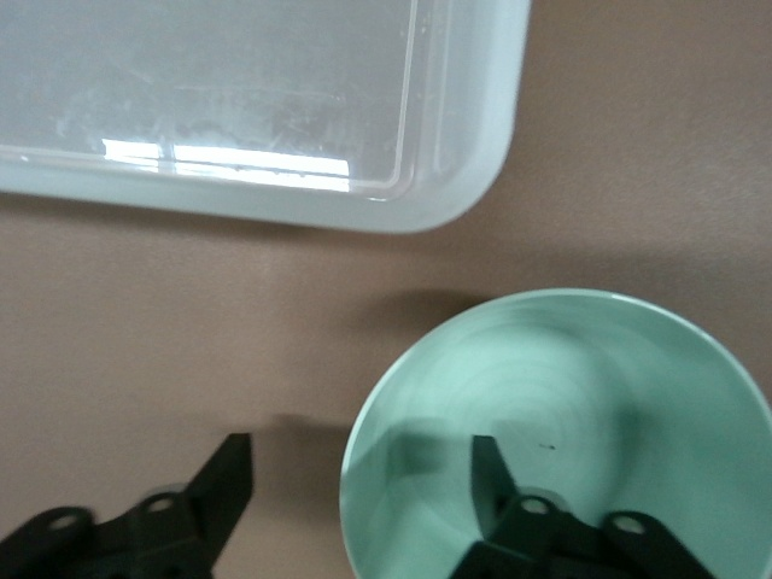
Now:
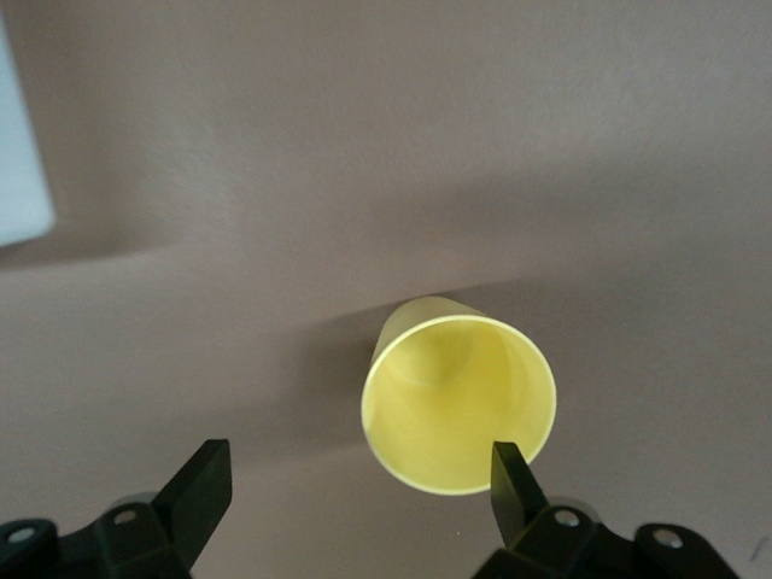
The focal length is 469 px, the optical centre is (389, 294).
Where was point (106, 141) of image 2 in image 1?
[537, 107]
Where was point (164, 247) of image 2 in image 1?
[563, 272]
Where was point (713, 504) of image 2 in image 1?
out of view
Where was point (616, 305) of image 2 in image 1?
out of view
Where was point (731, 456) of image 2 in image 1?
out of view
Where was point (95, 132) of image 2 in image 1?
[527, 90]
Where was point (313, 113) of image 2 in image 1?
out of view
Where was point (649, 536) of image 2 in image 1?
on the gripper
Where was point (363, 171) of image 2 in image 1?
out of view
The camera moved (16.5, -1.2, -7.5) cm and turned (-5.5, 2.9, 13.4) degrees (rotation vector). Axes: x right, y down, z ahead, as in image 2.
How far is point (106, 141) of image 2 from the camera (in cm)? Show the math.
In image 1: (537, 107)
Lens distortion: small
With the camera's turn undone = (537, 107) rotated by (5.5, -2.9, -13.4) degrees = (464, 28)
Parallax in x = 464 − 106 = 358 px
Pixels from centre = 464 − 389 = 75 px
Depth = (focal length × move right − pixels from centre × move ahead) ÷ parallax = (469 × 16.5 − 75 × (-7.5)) ÷ 358 = (7738.5 − (-562.5)) ÷ 358 = 8301 ÷ 358 = 23.2 cm
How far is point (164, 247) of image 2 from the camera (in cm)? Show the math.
In image 1: (563, 272)
Lens distortion: small
With the camera's turn undone = (563, 272) rotated by (5.5, -2.9, -13.4) degrees = (524, 191)
Parallax in x = 524 − 164 = 360 px
Pixels from centre = 524 − 389 = 135 px
Depth = (focal length × move right − pixels from centre × move ahead) ÷ parallax = (469 × 16.5 − 135 × (-7.5)) ÷ 360 = (7738.5 − (-1012.5)) ÷ 360 = 8751 ÷ 360 = 24.3 cm
